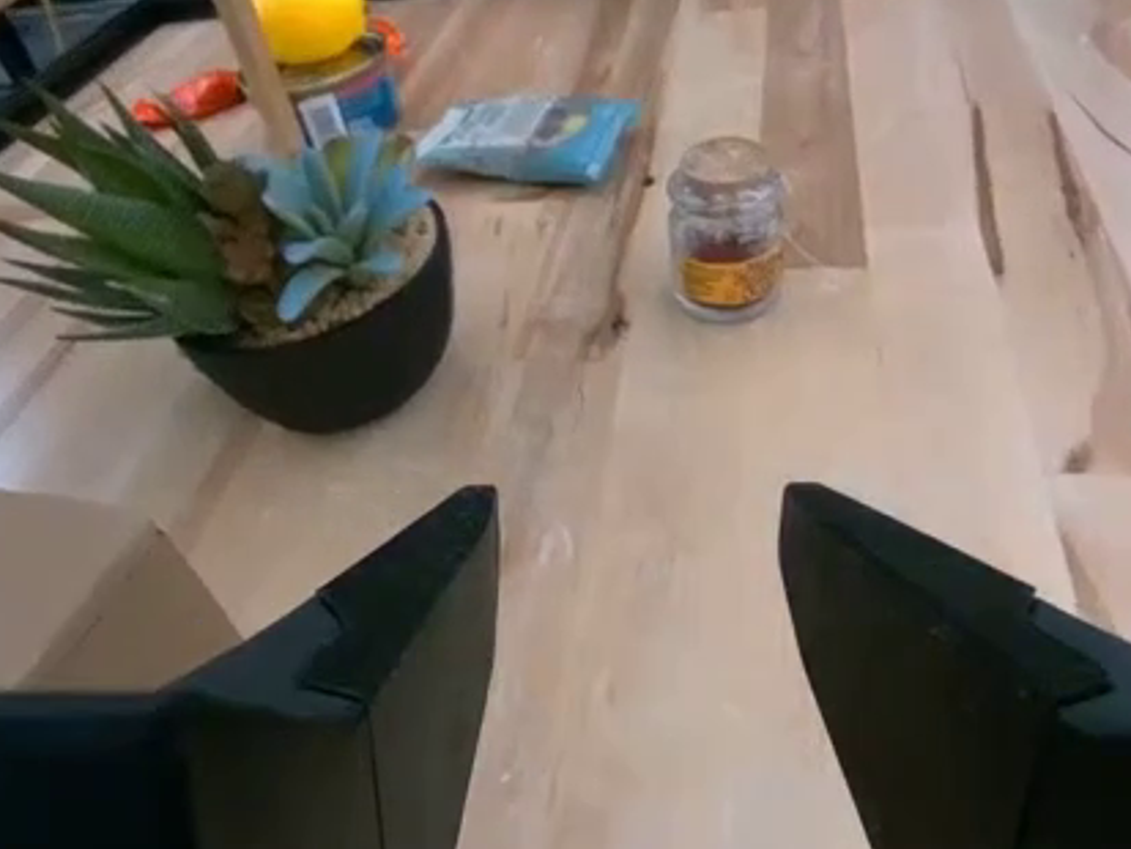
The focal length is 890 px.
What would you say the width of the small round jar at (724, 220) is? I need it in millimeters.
Approximately 42 millimeters.
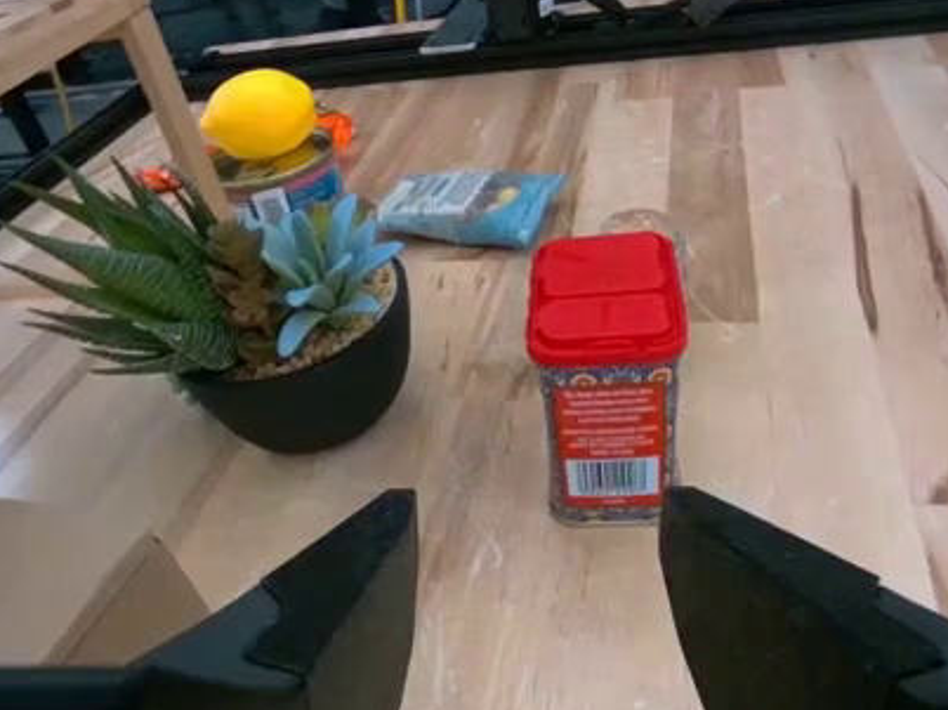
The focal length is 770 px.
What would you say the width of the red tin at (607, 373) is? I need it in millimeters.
Approximately 39 millimeters.
